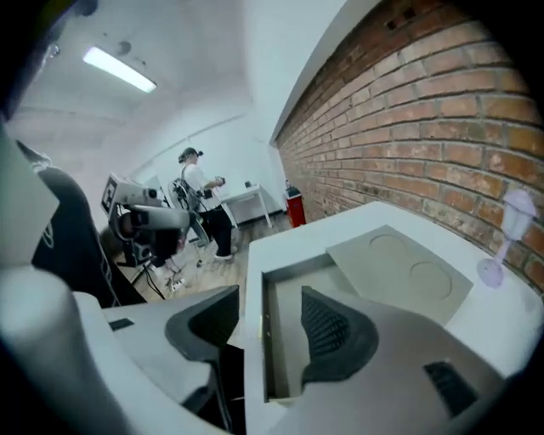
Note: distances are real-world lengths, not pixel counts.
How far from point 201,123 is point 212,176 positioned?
1024mm

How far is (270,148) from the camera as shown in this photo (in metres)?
2.128

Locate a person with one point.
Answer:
(199, 197)

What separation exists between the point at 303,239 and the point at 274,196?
7.212 feet

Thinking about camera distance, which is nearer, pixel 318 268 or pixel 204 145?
pixel 318 268

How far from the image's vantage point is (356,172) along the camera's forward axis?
57.3 cm

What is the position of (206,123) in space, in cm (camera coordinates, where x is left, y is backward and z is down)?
(119.9, -186.0, -172.2)

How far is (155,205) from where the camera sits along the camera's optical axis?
18.3 cm

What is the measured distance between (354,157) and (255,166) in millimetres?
2007

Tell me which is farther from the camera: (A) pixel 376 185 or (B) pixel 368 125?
(A) pixel 376 185

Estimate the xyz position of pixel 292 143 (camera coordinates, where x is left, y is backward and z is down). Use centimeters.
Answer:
(-23.3, -132.8, -85.8)

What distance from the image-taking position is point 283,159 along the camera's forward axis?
2.040 m

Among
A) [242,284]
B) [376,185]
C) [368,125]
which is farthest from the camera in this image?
[242,284]

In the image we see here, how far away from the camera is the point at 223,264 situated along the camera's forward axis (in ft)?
5.467

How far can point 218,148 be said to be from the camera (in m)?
2.077

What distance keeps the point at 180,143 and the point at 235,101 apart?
4.151 feet

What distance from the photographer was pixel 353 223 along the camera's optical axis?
402 mm

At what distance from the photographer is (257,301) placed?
24.8 cm
